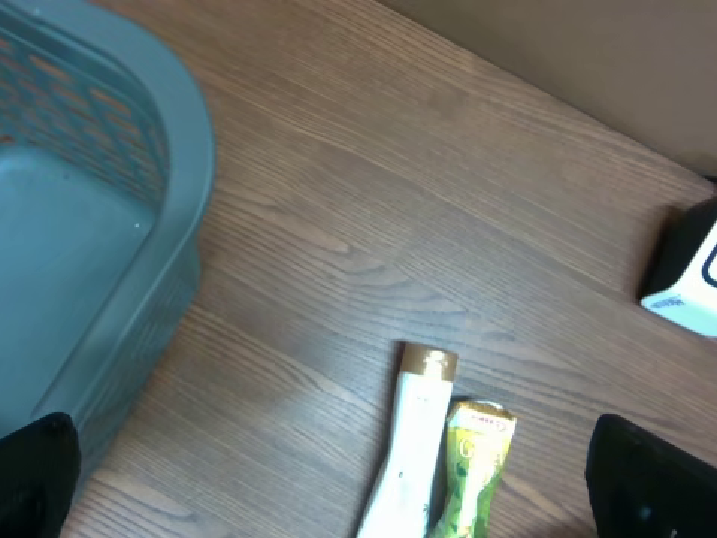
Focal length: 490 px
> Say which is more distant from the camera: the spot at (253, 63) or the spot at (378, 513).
the spot at (253, 63)
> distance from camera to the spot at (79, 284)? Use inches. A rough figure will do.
17 inches
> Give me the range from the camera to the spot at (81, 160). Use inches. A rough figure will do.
15 inches
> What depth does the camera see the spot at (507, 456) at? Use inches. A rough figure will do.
18 inches
